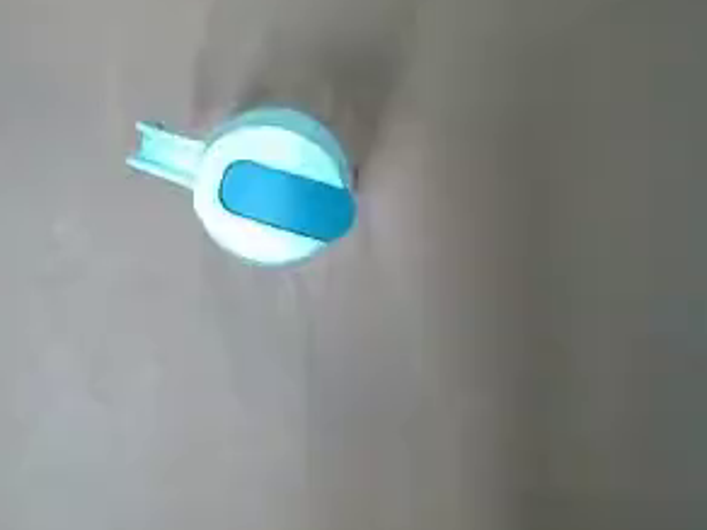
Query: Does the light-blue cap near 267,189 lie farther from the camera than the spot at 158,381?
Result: Nope.
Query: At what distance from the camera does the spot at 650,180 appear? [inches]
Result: 22.6
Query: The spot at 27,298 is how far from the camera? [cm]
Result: 56.3
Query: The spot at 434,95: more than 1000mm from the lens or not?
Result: Nope.
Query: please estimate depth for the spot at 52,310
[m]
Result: 0.565
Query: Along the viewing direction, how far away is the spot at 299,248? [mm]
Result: 369
